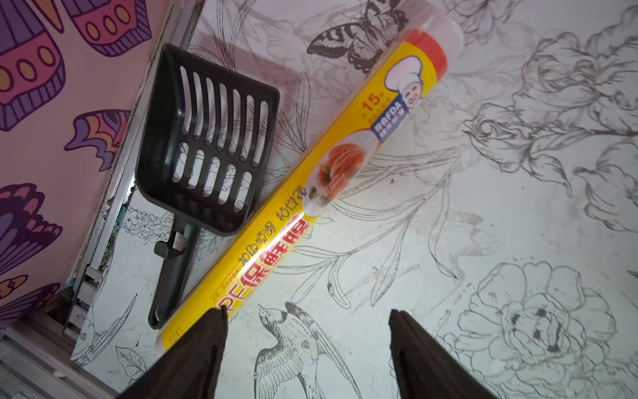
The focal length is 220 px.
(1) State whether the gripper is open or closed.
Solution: The gripper is open.
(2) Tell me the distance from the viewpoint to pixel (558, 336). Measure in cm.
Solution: That's 17.7 centimetres.
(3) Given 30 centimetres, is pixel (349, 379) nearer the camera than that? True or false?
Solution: True
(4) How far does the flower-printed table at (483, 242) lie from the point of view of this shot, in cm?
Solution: 17.9 centimetres, roughly.
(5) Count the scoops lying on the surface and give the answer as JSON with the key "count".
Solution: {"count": 1}
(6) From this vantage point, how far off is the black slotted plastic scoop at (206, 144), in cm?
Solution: That's 19.9 centimetres.
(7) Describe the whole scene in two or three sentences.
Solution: A black slotted plastic scoop and a long roll in yellow packaging with red and blue printing lie side by side on a white surface printed with flowers, a butterfly and a bird. A pink patterned covering runs along the left side. Two dark gripper fingers are visible at the bottom edge.
